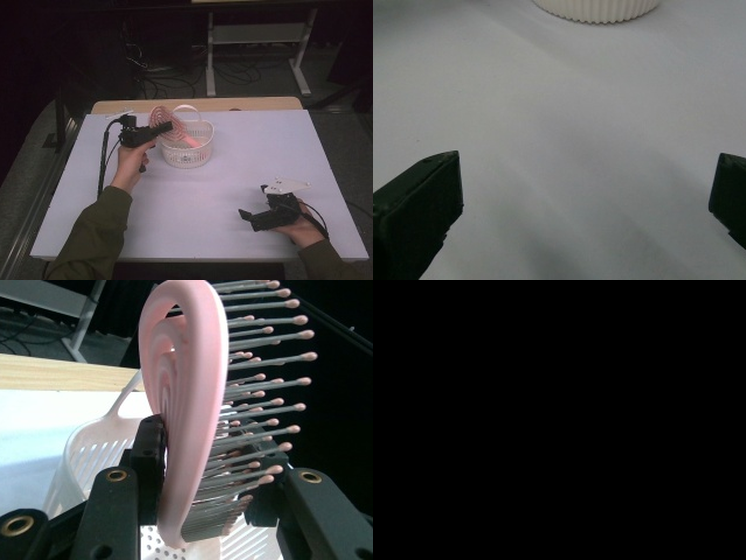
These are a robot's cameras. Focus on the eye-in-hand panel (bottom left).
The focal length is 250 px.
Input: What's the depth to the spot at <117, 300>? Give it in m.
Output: about 2.088 metres
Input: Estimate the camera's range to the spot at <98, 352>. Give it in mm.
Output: about 1970 millimetres
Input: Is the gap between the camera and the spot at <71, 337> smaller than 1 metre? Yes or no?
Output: no
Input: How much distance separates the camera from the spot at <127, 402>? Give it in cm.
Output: about 35.5 centimetres
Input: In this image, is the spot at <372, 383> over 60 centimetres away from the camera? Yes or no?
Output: yes
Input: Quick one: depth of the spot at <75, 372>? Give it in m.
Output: about 0.377 metres
